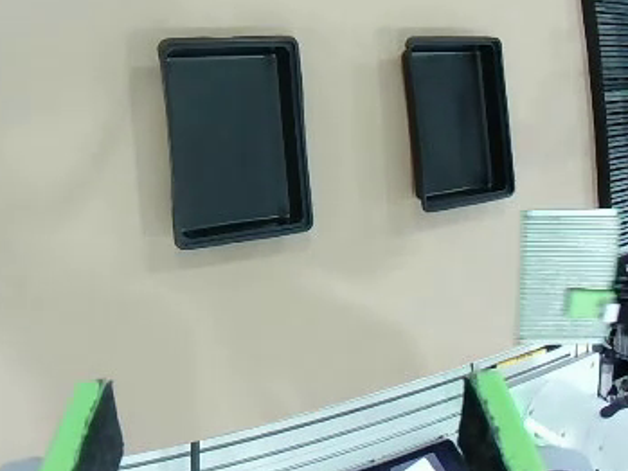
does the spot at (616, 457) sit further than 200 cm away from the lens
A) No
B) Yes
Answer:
A) No
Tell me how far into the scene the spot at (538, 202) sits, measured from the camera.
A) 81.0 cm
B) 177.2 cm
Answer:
A) 81.0 cm
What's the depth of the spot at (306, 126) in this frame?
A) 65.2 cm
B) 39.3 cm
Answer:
A) 65.2 cm
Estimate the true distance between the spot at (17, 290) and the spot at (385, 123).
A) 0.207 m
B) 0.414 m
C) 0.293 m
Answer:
B) 0.414 m
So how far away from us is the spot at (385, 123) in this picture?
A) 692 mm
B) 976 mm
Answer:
A) 692 mm
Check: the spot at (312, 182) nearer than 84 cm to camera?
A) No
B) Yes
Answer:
B) Yes
